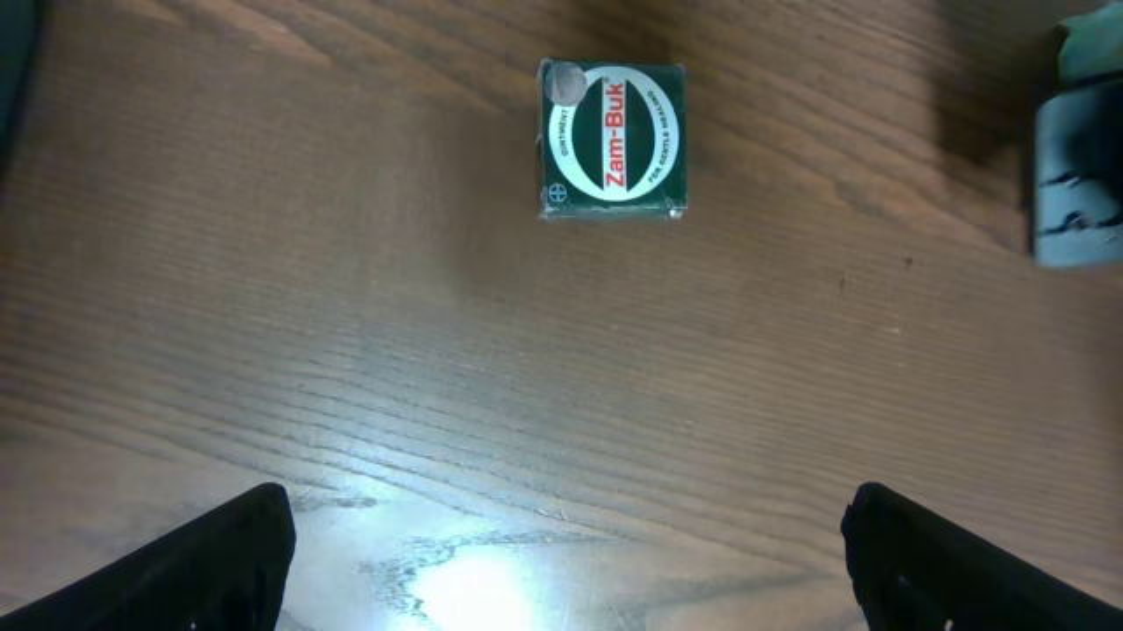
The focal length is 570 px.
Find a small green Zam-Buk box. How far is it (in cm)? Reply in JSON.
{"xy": [615, 104], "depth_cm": 23.8}
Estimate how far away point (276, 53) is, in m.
0.242
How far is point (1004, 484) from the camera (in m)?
0.298
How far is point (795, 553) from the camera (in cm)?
28.2
